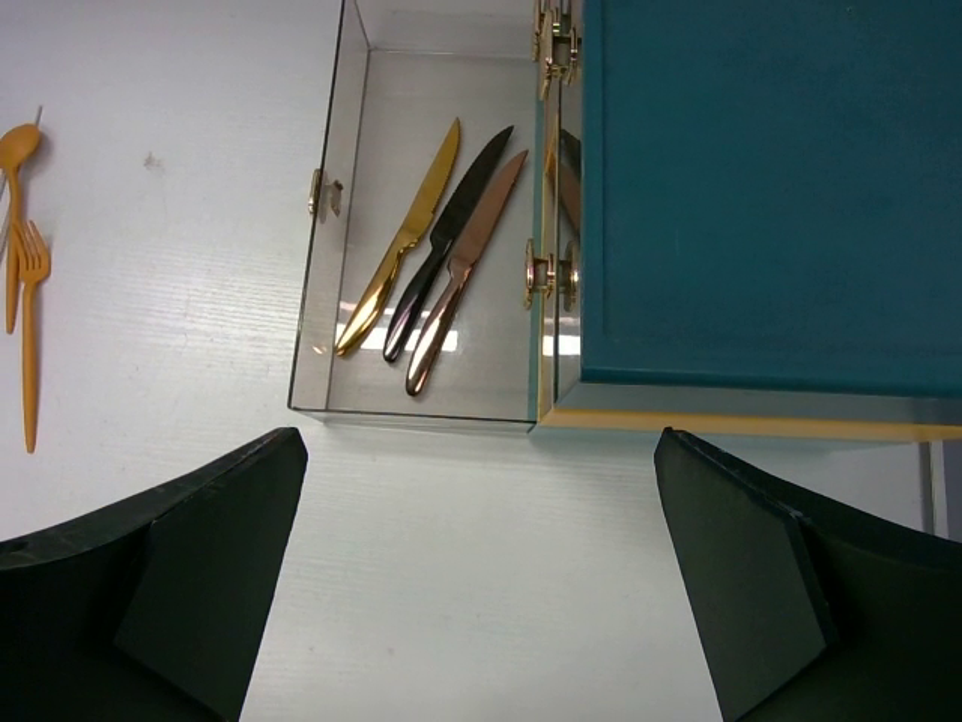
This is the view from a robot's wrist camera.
(1) Is the gold knife at [399, 248] on the gripper's right or left side?
Solution: I'd say left.
(2) Tell me how far the end effector's fingertips are from the copper knife at [469, 256]. A rough figure will do.
Solution: approx 32 centimeters
(3) How far ahead, along the approach direction, is the gold knife at [399, 248] from the gripper fingers? A rough figure will do.
Solution: Close to 28 centimeters.
